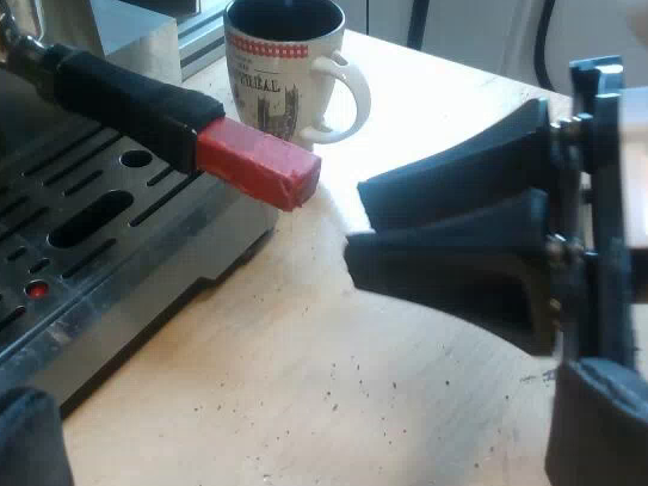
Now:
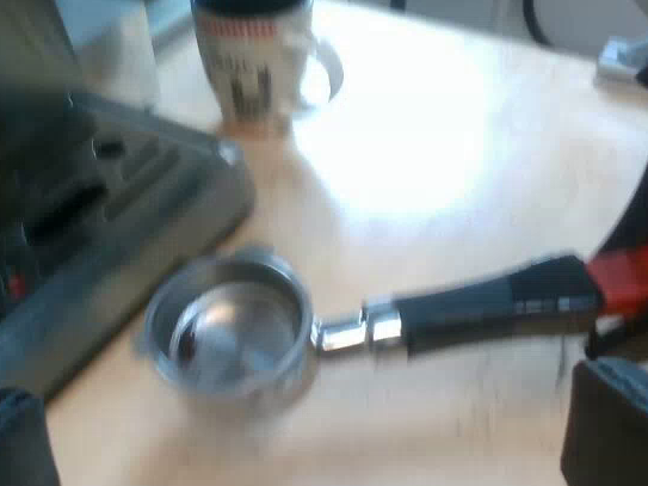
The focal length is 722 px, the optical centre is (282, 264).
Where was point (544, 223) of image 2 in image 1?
hidden
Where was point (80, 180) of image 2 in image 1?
[104, 184]
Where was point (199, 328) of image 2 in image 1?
moved
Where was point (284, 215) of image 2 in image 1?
[304, 237]
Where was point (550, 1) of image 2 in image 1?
[563, 48]
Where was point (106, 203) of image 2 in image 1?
[130, 212]
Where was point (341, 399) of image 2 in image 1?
[358, 426]
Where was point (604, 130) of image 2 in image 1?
hidden
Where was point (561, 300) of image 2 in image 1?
moved
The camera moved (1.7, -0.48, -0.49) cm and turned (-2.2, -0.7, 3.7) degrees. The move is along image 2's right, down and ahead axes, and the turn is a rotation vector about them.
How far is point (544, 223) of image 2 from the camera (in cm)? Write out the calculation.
Same point in image 1: hidden, so can't triangulate
Depth by eye ~ 45.7 cm
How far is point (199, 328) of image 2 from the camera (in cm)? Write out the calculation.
Same point in image 1: it moved, so can't triangulate
Depth by eye ~ 34.2 cm
